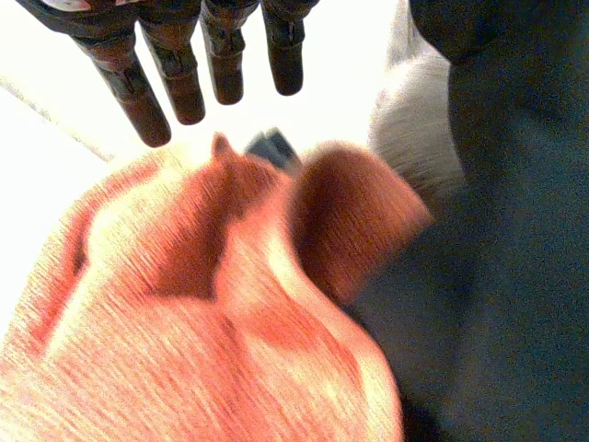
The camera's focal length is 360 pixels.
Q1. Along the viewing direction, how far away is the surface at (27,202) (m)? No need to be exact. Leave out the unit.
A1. 0.46

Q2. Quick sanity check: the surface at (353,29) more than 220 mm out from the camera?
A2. Yes

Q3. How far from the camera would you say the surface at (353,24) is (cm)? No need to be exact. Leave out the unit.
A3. 49

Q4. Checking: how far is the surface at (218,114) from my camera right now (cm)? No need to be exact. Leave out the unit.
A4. 52

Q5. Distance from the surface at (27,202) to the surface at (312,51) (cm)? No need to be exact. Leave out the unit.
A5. 43

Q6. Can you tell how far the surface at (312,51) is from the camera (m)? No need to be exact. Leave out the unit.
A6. 0.50

